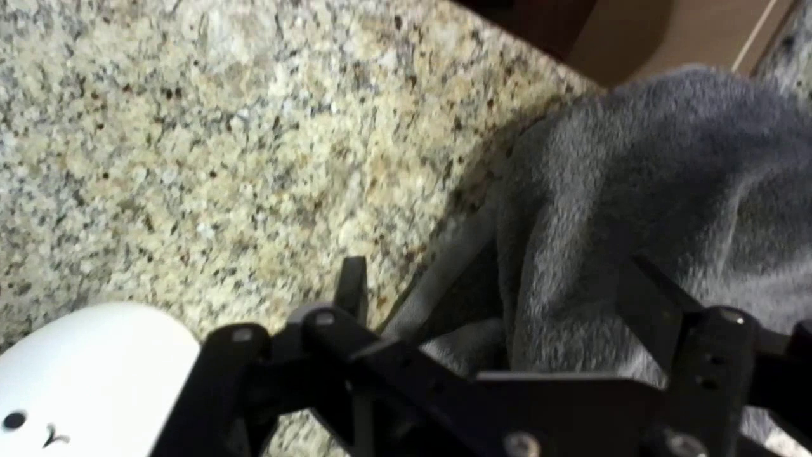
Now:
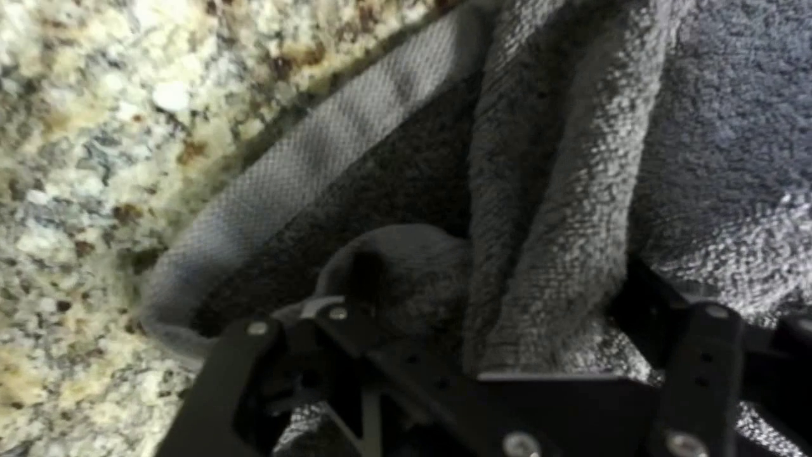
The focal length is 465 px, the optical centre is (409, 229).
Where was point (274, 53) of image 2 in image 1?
[405, 252]
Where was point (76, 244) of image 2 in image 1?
hidden
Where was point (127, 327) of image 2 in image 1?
hidden
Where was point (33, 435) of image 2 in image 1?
hidden
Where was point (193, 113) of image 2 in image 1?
[378, 286]
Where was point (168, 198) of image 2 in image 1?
[376, 323]
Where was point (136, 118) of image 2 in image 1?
hidden
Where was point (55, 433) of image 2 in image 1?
hidden
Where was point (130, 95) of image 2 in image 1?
hidden
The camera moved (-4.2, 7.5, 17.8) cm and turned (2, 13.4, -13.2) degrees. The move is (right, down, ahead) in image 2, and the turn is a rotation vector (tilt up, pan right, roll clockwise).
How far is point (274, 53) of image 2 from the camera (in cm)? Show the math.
Same point in image 1: (405, 252)
Lens distortion: small
Without the rotation = (405, 252) rotated by (-2, -13.4, 13.2) degrees = (287, 255)
Shift in y = 255 − 53 = 202 px
Pixels from centre = 255 − 229 = 26 px
Depth = (focal length × move down − pixels from centre × move ahead) ÷ shift = (465 × 7.5 − 26 × 17.8) ÷ 202 = (3487.5 − 462.8) ÷ 202 = 3024.7 ÷ 202 = 15.0 cm
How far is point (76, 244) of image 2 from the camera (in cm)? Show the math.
Same point in image 1: hidden, so can't triangulate
Estimated depth ≈ 14.8 cm
